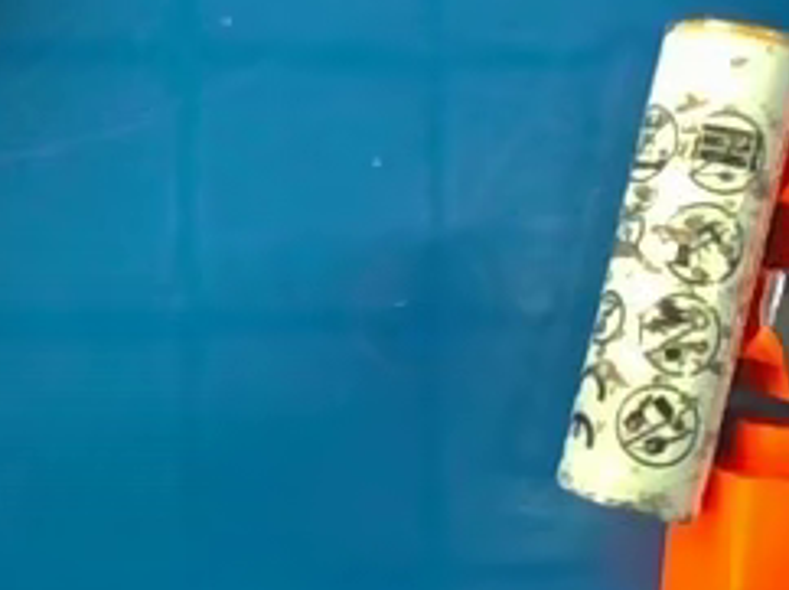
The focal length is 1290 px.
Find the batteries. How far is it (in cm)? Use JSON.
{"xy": [673, 268], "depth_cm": 13.1}
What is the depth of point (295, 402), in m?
0.140
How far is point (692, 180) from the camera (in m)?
0.130
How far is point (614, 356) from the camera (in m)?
0.133
